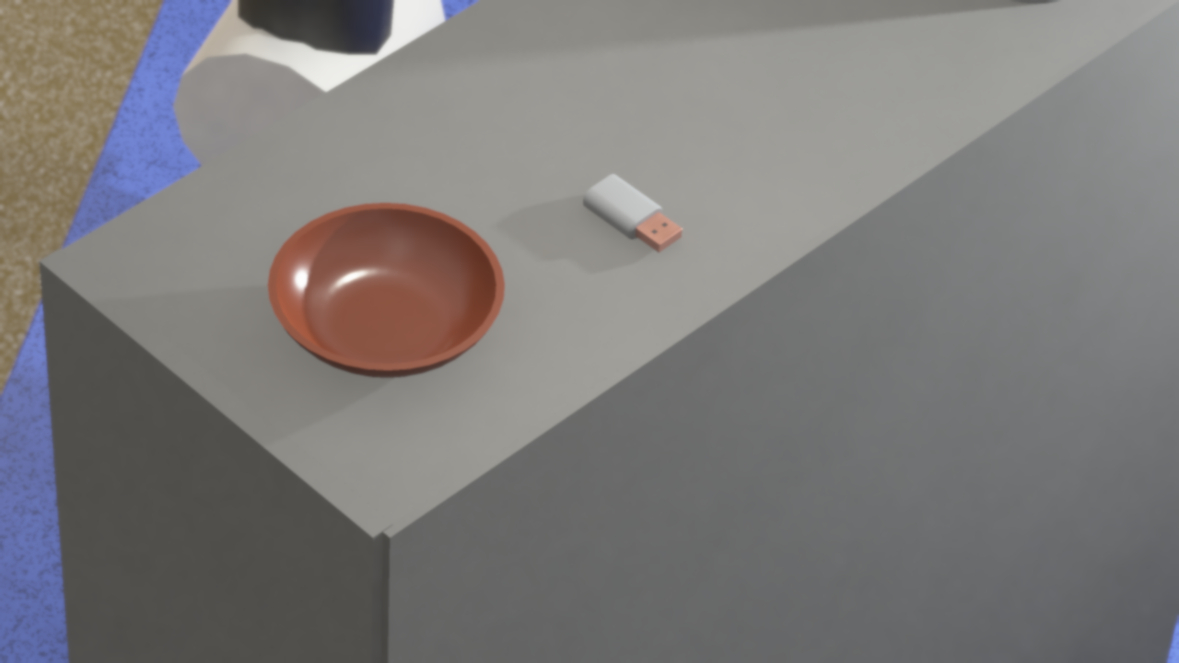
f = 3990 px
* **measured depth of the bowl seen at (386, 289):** 1.41 m
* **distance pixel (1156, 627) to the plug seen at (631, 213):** 0.57 m
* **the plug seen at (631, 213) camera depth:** 1.43 m
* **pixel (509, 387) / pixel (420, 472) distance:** 0.05 m
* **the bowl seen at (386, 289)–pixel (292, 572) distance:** 0.11 m
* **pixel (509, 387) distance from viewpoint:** 1.38 m
